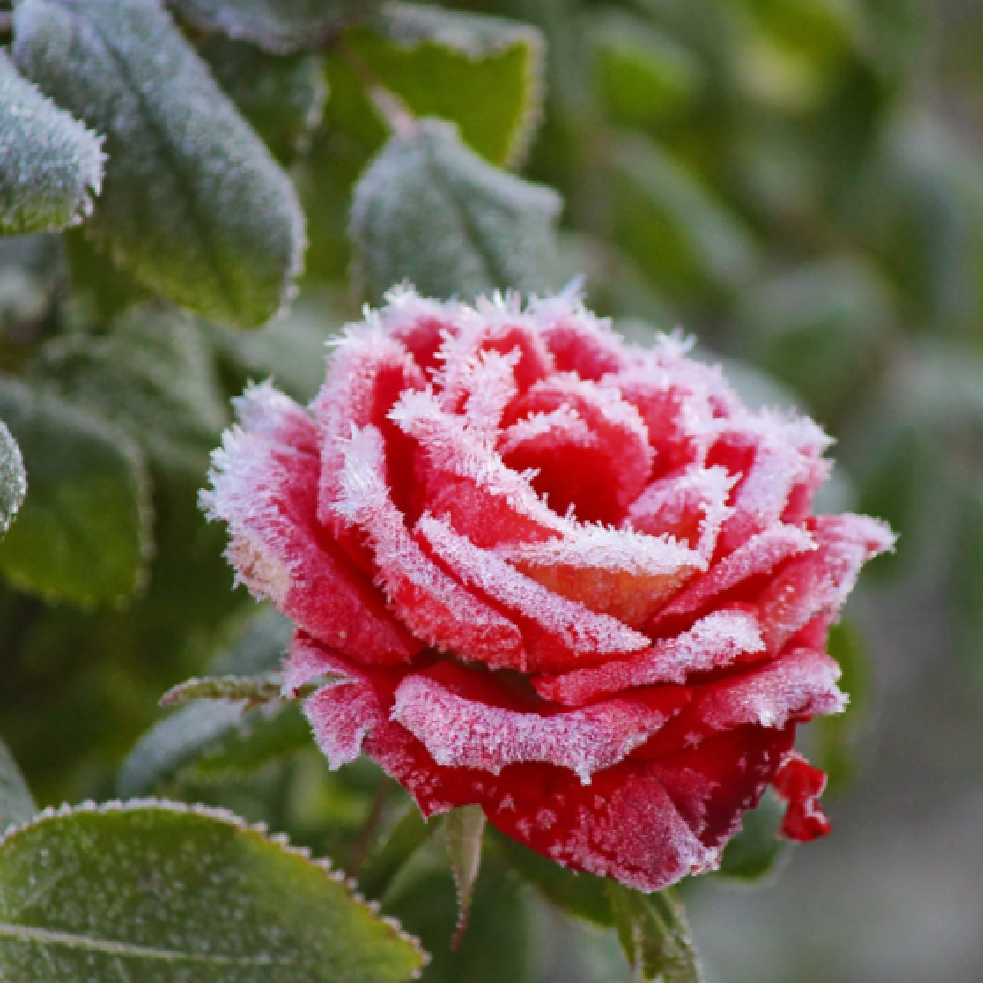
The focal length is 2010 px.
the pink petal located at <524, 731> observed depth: 208 mm.
